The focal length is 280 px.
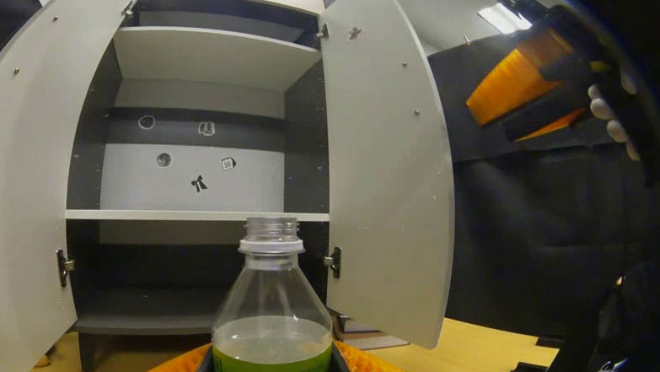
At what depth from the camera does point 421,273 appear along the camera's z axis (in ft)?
0.982

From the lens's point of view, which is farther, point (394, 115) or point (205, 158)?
point (205, 158)

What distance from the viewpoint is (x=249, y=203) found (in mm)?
663

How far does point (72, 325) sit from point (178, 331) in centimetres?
17.4

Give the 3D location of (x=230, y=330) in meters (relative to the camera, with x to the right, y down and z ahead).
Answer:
(-0.039, 0.068, 0.091)

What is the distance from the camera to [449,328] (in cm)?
54.6

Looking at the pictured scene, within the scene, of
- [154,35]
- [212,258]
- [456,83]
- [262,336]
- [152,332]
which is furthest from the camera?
[456,83]

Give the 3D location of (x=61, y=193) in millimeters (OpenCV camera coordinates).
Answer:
(-357, -8, 230)

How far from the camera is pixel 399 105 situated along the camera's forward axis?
35.5 centimetres

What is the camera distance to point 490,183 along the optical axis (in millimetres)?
1110

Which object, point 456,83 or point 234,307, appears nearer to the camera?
point 234,307

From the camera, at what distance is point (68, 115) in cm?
23.1

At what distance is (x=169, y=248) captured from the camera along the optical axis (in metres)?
0.512

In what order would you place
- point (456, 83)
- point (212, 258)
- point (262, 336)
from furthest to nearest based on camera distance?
point (456, 83) → point (212, 258) → point (262, 336)

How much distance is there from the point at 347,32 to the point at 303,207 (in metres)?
0.443

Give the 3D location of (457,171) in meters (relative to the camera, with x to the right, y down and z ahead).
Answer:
(0.605, -0.096, 1.178)

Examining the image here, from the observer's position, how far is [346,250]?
42.5cm

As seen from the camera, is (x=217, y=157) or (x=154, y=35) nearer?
(x=154, y=35)

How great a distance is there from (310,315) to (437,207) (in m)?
0.238

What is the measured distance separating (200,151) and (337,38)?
44.4 centimetres

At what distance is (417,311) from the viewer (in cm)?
28.9

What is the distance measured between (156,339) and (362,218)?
1.701 ft

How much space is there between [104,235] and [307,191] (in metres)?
0.477
